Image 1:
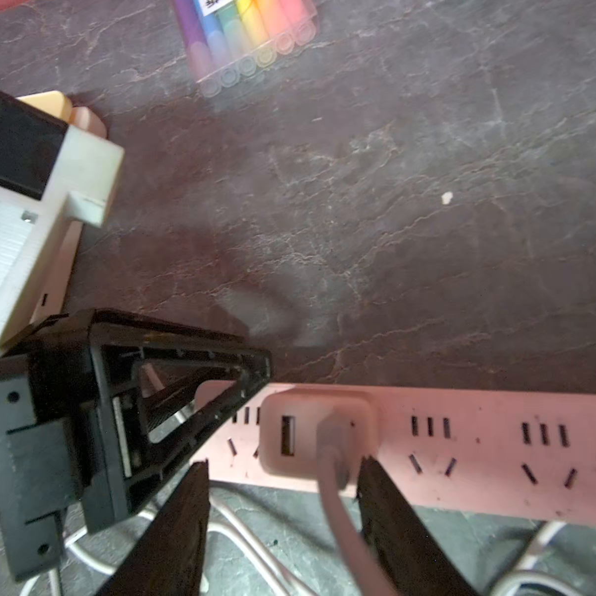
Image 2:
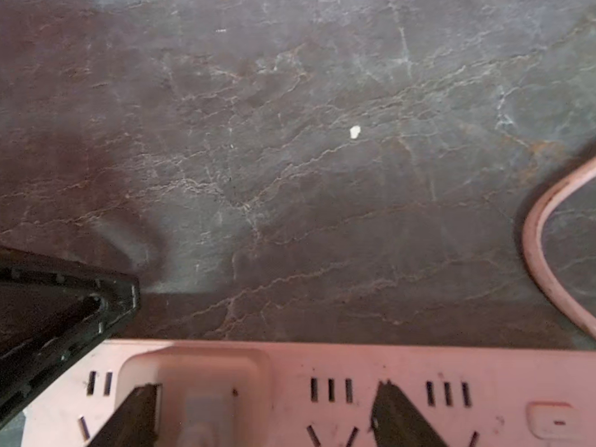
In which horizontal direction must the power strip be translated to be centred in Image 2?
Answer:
Left
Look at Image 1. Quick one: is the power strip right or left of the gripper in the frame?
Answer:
Right
